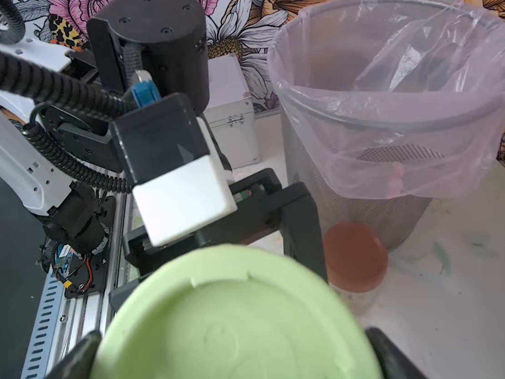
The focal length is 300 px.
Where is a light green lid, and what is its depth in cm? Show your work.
Location: (235, 343)
Opposite edges: (104, 337), (365, 337)
Apparent size = 365 - 104 = 261 px
Physical size ≈ 6.9 cm
Depth = focal length · physical size / apparent size = 300 · 6.9 / 261 = 7.9 cm
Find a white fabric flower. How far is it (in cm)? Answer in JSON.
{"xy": [235, 39], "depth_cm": 67.0}
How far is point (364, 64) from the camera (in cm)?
45.6
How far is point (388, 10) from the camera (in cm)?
41.6
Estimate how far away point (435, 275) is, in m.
0.457
